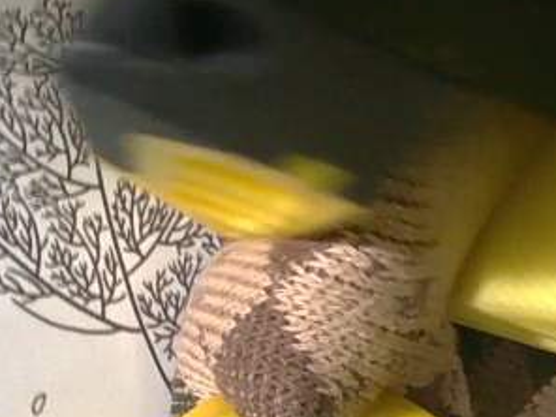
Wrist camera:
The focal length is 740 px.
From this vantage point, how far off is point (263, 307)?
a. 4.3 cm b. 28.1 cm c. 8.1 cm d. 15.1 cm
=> c. 8.1 cm
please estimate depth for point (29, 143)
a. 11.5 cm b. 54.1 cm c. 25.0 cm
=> a. 11.5 cm
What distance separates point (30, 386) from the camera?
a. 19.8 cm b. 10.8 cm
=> b. 10.8 cm
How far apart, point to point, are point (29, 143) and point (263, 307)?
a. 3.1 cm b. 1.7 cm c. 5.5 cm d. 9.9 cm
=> c. 5.5 cm
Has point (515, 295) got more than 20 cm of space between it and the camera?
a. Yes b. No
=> b. No
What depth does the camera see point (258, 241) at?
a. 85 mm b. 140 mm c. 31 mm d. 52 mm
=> a. 85 mm
